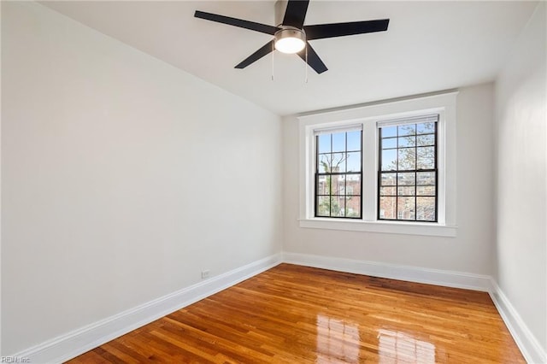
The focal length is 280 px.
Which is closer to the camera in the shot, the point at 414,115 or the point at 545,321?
the point at 545,321

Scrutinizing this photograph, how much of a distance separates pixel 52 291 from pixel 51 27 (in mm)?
2015

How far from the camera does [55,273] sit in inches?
84.4

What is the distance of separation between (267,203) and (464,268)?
9.65 feet

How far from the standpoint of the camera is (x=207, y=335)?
2520 millimetres

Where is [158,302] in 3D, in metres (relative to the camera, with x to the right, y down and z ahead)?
(-1.19, 1.24, 2.89)

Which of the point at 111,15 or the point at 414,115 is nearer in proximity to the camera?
the point at 111,15

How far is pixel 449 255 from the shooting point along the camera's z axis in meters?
3.81

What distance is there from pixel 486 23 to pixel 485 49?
0.53 m

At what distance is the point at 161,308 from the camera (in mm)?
2918

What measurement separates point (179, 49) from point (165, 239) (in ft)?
6.35

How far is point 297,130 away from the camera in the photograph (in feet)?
16.5

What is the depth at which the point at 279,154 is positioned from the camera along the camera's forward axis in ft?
16.7

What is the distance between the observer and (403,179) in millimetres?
4293

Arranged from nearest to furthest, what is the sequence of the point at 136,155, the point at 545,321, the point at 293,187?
1. the point at 545,321
2. the point at 136,155
3. the point at 293,187

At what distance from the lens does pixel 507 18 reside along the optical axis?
2.22 m

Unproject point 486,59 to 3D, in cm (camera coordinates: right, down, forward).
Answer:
(221, -127, 290)

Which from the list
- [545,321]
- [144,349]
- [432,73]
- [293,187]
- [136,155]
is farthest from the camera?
[293,187]

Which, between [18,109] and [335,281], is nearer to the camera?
[18,109]

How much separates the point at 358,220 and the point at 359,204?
10.1 inches

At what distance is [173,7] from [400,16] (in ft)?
5.73

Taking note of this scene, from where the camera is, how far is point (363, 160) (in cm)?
448

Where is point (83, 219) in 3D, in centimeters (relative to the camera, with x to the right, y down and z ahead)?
(-157, 31, 232)
